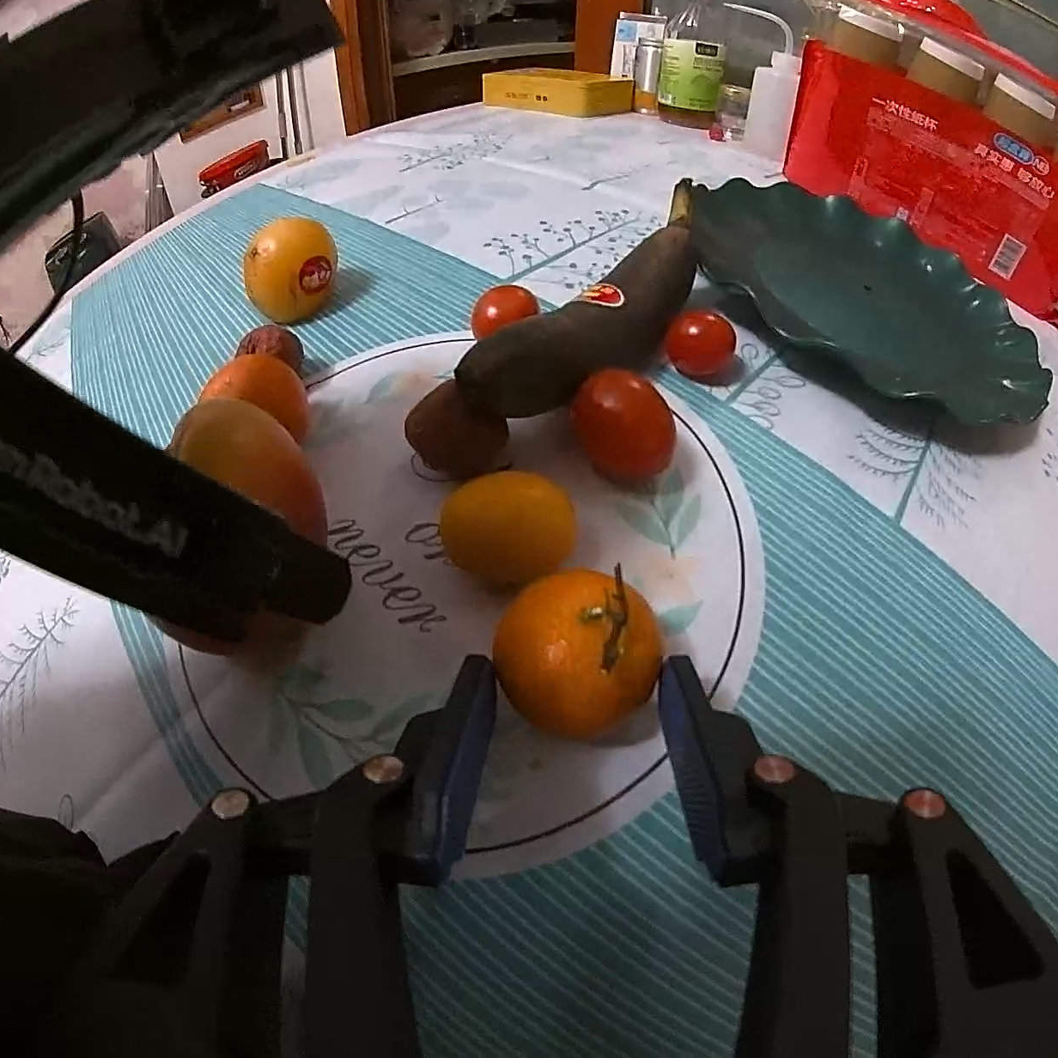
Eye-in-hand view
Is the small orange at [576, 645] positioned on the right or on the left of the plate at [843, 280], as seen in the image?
left
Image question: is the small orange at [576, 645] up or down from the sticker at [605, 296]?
down
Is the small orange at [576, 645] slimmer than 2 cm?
no
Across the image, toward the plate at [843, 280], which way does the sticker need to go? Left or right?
right
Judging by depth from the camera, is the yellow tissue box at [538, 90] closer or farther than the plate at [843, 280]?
farther
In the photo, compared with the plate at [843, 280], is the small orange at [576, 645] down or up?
down
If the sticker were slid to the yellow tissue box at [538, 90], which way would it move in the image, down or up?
up
